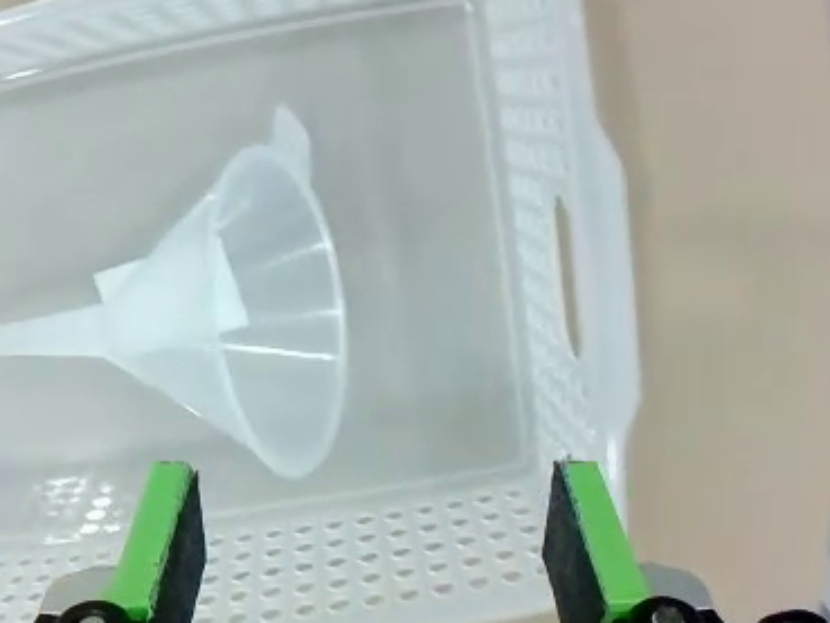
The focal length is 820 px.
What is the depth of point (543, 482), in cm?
31.1
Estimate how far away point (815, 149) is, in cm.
29.2
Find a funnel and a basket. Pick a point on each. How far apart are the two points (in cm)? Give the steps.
Funnel: pixel (228, 315), depth ≈ 30.0 cm
Basket: pixel (565, 192), depth ≈ 23.5 cm
Gap across the image ≈ 11.5 cm
Depth gap = 30.0 - 23.5 = 6.5 cm
Straight-line distance = sqrt(gap across the image^2 + depth gap^2) = sqrt(11.5^2 + 6.5^2) = 13.2 cm
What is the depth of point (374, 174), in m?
0.289
